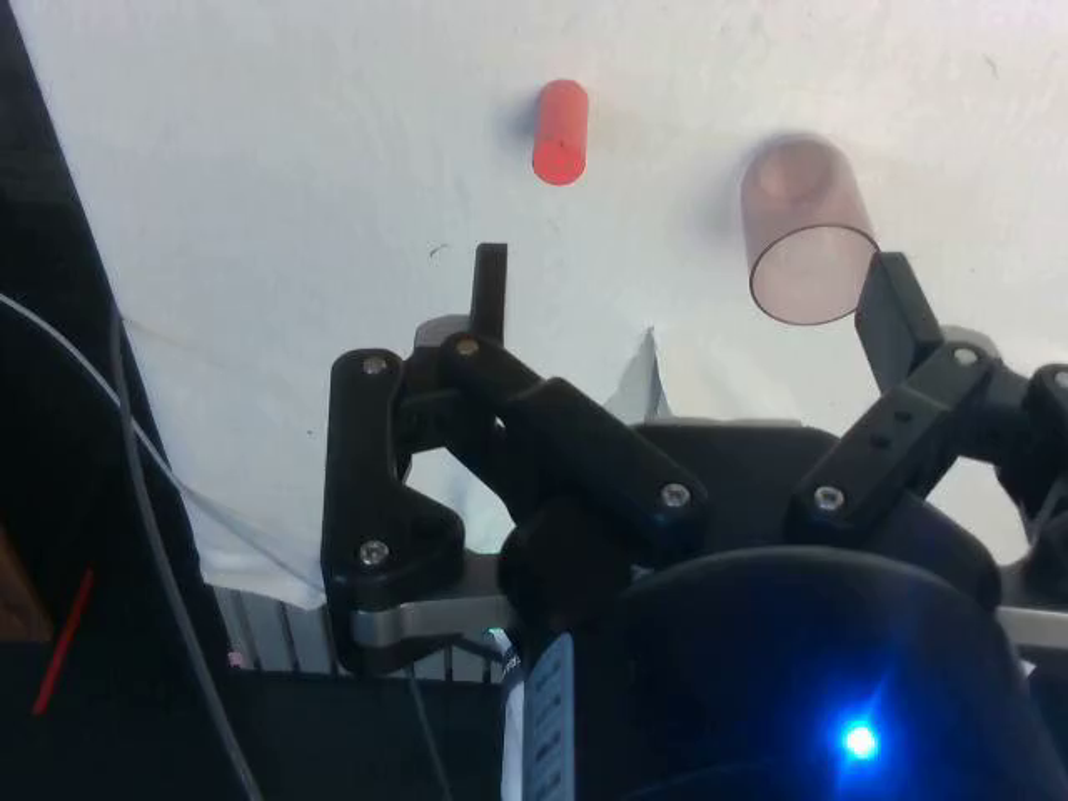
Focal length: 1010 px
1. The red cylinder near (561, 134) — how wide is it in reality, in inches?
Roughly 1.1 inches.
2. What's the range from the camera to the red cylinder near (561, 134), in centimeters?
Roughly 52.7 centimeters.
